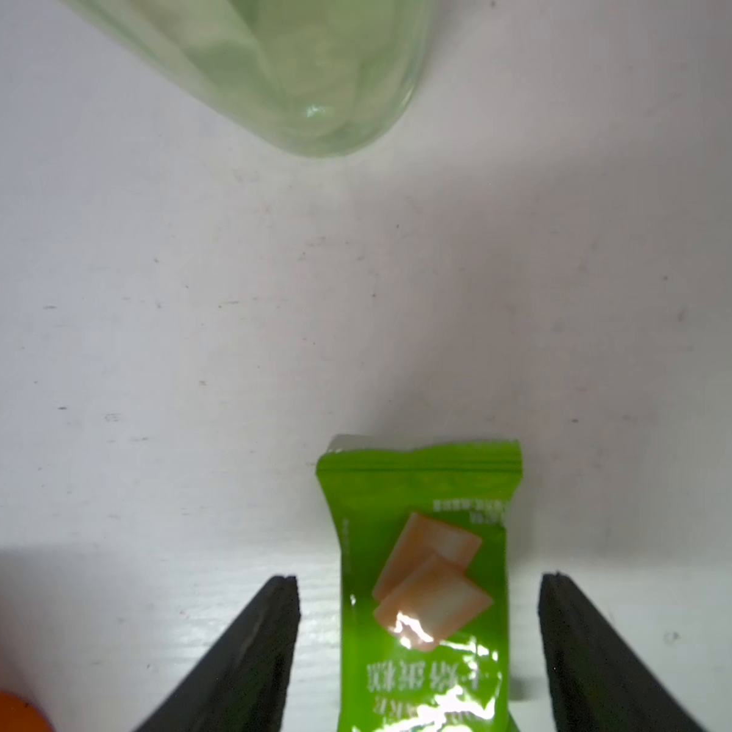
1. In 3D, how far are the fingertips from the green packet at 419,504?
The gap is 0.02 m.
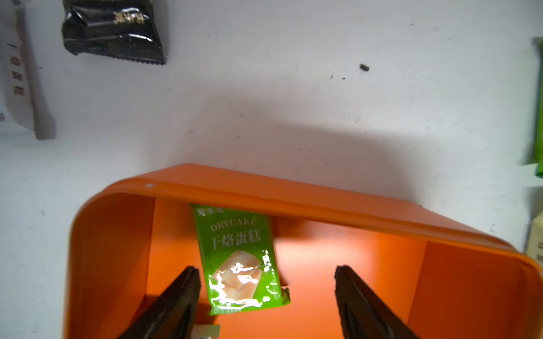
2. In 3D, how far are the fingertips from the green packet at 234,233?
The gap is 0.03 m.
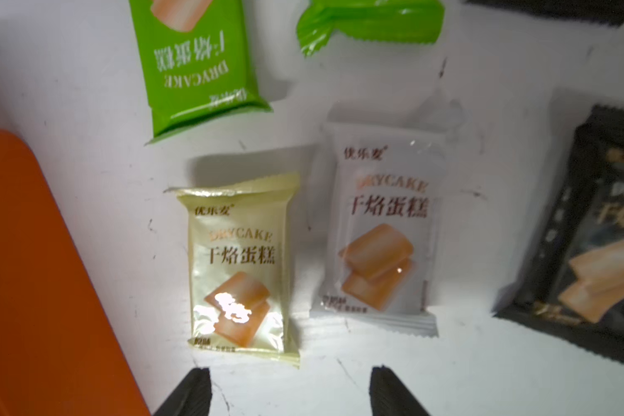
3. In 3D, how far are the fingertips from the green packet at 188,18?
The gap is 0.13 m.
